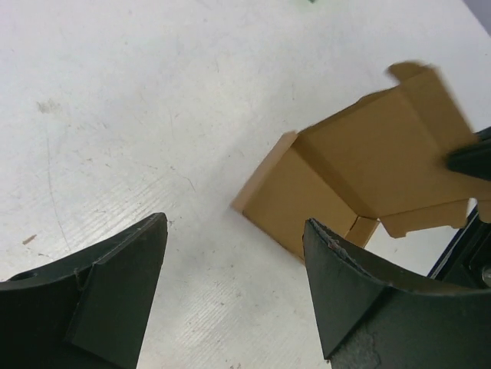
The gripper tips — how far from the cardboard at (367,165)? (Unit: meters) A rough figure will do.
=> 0.16 m
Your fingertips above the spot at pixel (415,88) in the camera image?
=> no
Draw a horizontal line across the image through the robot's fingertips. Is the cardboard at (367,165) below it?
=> no
